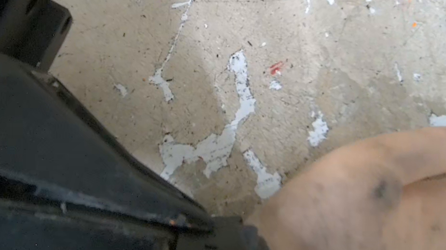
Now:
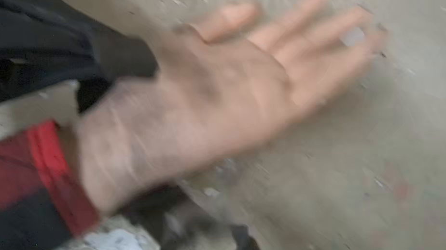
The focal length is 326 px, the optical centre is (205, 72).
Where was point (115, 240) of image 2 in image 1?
out of view
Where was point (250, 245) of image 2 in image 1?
on the gripper
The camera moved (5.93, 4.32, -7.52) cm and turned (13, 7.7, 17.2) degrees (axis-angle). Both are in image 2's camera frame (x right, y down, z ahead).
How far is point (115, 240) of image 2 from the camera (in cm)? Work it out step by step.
In image 1: out of view, so can't triangulate
Estimated depth ≈ 18.9 cm
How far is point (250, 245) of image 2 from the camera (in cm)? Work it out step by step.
In image 1: it moves with the camera, so can't triangulate
Estimated depth ≈ 8.9 cm
